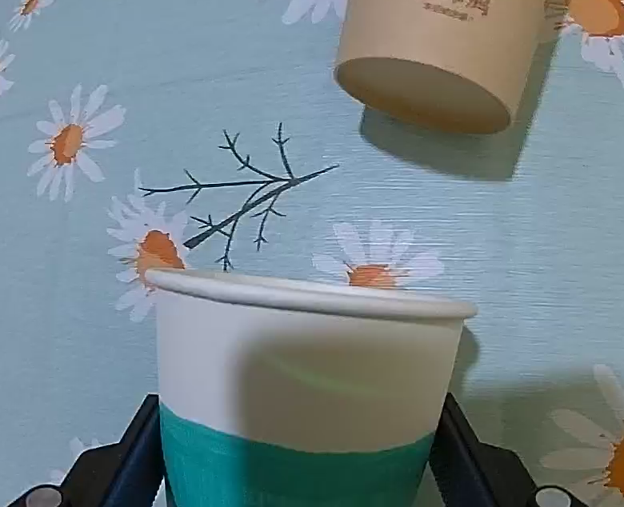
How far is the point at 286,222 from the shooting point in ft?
0.519

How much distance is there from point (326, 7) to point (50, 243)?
0.477ft

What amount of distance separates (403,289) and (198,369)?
0.078 m

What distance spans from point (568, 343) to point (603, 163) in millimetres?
58

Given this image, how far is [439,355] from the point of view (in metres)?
0.088

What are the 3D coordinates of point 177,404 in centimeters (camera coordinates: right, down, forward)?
(-2.6, 2.8, 8.8)

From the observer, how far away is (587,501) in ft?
0.384

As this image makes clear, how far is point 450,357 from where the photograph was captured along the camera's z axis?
0.305ft

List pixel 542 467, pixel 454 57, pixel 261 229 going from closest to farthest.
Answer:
1. pixel 454 57
2. pixel 542 467
3. pixel 261 229

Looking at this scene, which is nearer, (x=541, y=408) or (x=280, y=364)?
(x=280, y=364)

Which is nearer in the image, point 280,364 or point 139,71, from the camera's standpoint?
point 280,364

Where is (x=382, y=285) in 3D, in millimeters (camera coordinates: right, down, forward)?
(21, 10, 146)

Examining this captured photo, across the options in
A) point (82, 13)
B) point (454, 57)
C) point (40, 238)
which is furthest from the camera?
point (82, 13)

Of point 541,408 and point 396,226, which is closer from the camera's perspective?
point 541,408

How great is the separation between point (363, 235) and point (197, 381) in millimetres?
81

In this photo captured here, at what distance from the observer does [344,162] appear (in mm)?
157

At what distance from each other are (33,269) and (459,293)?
167mm

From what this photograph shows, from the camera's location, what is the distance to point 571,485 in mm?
120

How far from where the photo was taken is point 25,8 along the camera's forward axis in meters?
0.226

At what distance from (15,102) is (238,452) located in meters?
0.220

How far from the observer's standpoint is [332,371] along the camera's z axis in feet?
0.258

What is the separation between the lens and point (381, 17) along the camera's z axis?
108 millimetres

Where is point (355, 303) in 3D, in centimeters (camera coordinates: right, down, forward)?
(0.7, 0.8, 7.8)
